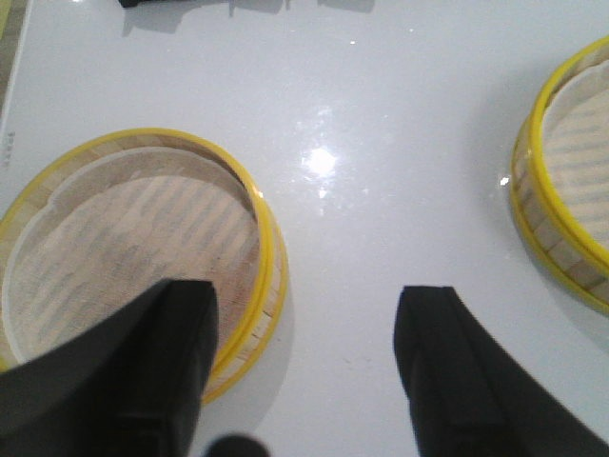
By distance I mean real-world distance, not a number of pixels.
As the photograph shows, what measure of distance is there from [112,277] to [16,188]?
0.552 ft

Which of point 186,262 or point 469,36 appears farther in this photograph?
point 469,36

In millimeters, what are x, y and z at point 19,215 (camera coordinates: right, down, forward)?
(-231, 7, 380)

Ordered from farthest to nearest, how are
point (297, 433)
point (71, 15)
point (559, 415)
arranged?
point (71, 15), point (297, 433), point (559, 415)

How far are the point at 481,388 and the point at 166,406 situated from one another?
5.3cm

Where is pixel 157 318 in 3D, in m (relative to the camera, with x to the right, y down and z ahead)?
(-0.031, 0.024, 0.100)

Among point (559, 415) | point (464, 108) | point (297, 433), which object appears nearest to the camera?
point (559, 415)

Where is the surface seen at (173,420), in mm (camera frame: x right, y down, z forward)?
(-22, 36, 79)

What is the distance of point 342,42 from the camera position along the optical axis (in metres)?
0.473

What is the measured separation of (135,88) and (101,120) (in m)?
0.048

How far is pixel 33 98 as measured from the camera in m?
0.502

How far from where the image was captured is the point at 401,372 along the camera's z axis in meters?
0.109

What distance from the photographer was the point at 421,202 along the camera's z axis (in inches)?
15.54

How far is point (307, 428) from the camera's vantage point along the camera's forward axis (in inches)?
13.44

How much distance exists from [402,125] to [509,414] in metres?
0.374

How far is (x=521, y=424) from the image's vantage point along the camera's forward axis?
70 mm

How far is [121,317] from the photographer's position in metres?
0.092

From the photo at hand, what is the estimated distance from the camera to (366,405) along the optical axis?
341 millimetres

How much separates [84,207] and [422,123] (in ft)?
1.011

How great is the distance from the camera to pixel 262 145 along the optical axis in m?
0.441

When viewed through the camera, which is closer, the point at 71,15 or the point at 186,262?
the point at 186,262

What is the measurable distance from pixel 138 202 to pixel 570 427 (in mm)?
384

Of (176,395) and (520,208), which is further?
(520,208)
